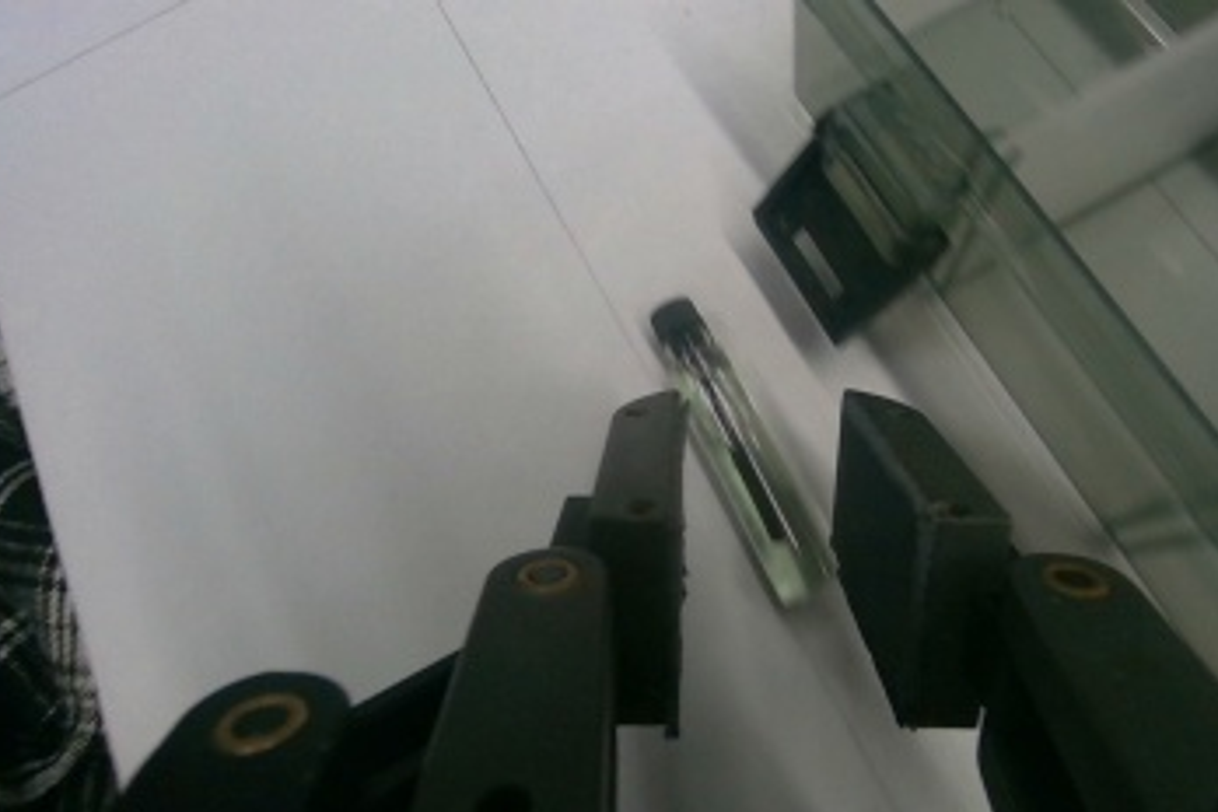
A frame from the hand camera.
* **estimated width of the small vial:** 1.1 centimetres
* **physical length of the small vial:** 5.3 centimetres
